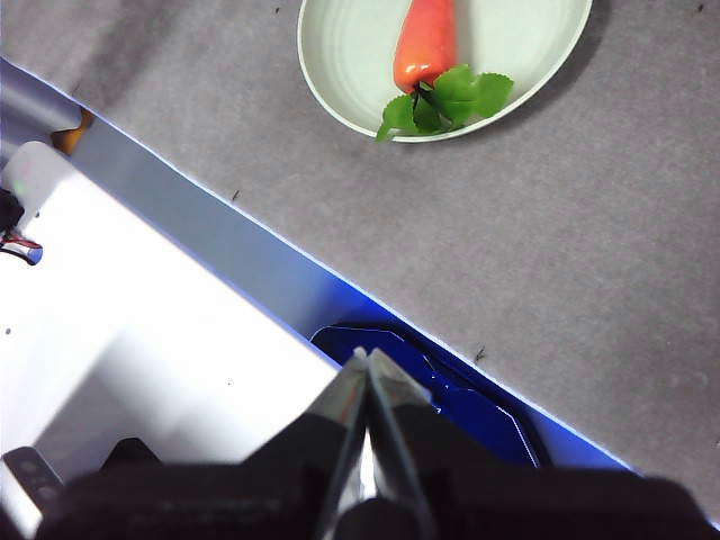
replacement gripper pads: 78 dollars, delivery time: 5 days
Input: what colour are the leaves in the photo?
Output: the leaves are bright green.
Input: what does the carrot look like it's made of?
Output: it looks like shiny plastic or something similar, rather than a real vegetable.
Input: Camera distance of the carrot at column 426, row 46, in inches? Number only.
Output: 12.9
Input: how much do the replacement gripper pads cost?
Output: 78 dollars
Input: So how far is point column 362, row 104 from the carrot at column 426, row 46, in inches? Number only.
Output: 2.6
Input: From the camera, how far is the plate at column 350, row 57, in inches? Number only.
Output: 15.4
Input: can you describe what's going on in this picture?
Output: it's a view looking down past a dark gripper at a grey surface, with a toy-looking carrot on a pale round dish near the top. a strip runs diagonally across the scene, shifting from greyish to deep blue. on the left there's a bright white area with a few dark bits at its edge.
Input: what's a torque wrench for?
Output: it's for tightening a bolt or nut to a specific torque so it's not too loose or too tight.
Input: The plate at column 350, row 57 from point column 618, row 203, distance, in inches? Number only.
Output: 8.7
